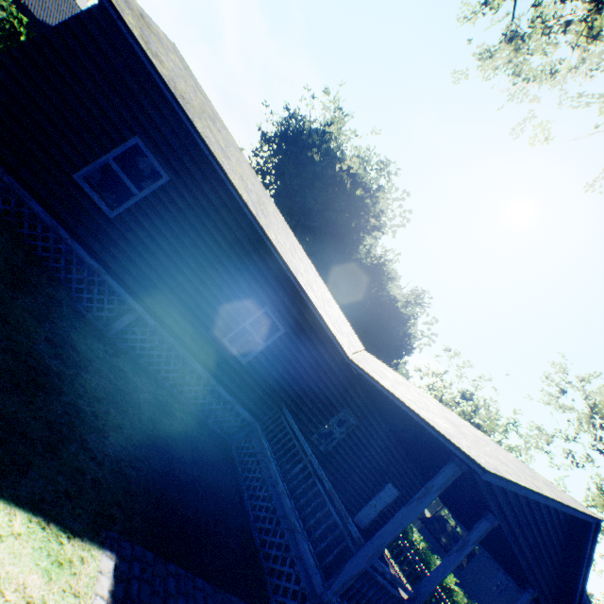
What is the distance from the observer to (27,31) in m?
14.1

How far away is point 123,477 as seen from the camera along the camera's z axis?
4656 millimetres

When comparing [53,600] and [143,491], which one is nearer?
[53,600]

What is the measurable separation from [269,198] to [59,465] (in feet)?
35.6

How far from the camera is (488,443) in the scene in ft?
29.4

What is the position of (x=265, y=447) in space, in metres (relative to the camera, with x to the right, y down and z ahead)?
(-1.01, 4.06, 8.41)

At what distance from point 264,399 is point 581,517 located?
28.1 feet

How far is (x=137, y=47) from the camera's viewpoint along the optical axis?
5254mm

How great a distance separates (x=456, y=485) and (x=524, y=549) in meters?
2.17

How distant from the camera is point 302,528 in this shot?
6.37 meters

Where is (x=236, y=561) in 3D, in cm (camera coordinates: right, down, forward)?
(-123, 485, 566)

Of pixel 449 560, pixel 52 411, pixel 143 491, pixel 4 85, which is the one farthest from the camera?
pixel 449 560

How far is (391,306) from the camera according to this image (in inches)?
1825

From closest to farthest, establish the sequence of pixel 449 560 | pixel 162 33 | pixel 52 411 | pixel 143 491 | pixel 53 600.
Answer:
pixel 53 600 → pixel 52 411 → pixel 143 491 → pixel 449 560 → pixel 162 33

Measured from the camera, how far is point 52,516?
131 inches

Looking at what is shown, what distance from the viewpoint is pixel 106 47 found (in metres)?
6.01

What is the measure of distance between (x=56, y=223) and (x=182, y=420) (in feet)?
17.6

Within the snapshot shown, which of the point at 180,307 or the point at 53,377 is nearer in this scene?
the point at 53,377

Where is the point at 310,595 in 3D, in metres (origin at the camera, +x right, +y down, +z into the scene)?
(0.14, 5.28, 5.45)

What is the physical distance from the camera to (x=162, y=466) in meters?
5.71

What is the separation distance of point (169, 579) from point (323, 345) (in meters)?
6.70

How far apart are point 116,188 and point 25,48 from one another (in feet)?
33.3

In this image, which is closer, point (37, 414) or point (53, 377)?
point (37, 414)
